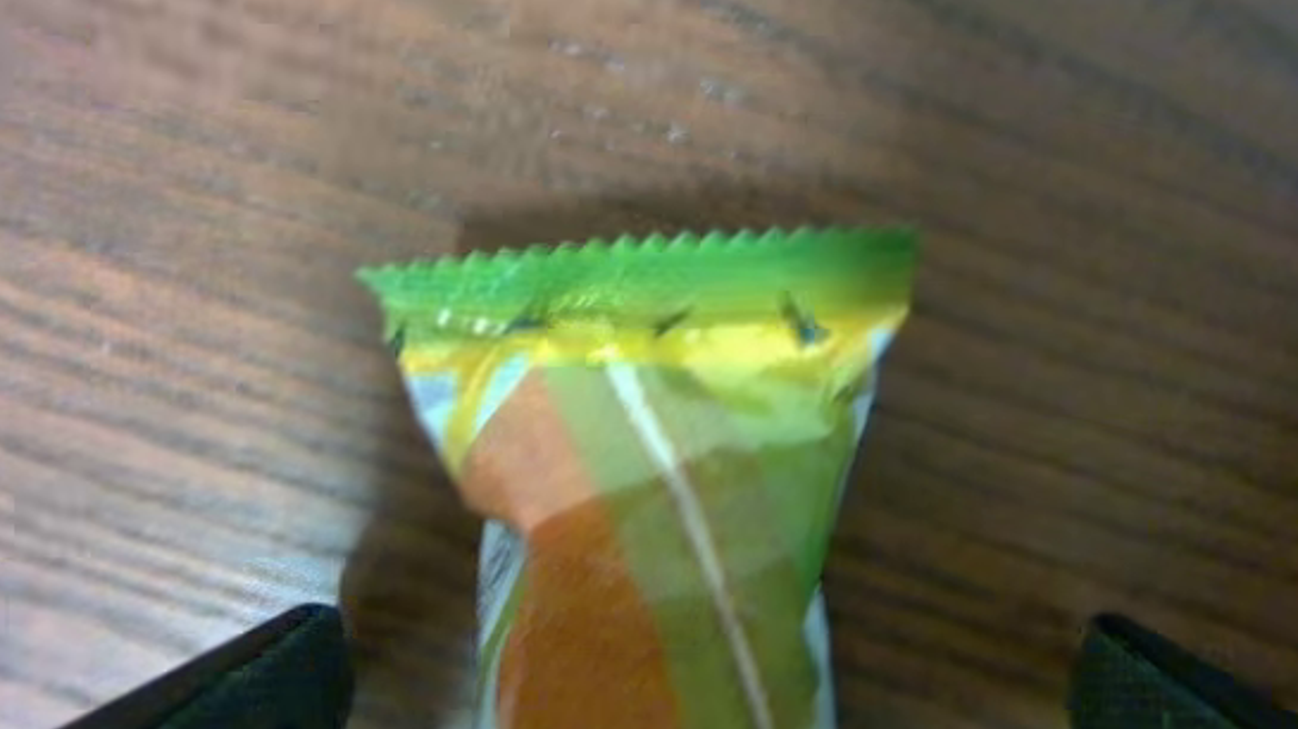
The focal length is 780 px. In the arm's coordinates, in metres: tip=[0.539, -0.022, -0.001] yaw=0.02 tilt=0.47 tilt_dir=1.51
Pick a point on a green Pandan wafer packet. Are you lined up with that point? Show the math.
Green Pandan wafer packet: at (639, 372)
Going straight down, the gripper lands at: (698, 651)
Gap right in the image ≈ -0.006 m
Gap up in the image ≈ 0.033 m
Image right, in the arm's axes = (cos(yaw), sin(yaw)) = (cos(0.02), sin(0.02)) = (1.000, 0.020)
Image up, in the arm's axes = (-sin(yaw), cos(yaw)) = (-0.020, 1.000)
Move = gap right × image right + gap up × image up = -0.006 × (1.000, 0.020) + 0.033 × (-0.020, 1.000) = (-0.007, 0.033) m
Goal = tip + move = (0.539, -0.022) + (-0.007, 0.033) = (0.532, 0.011) m
Distance to move = √((-0.007)² + 0.033²) = 0.034 m
Lined up (within 0.02 m)? 0.034 ≥ 0.02, so no
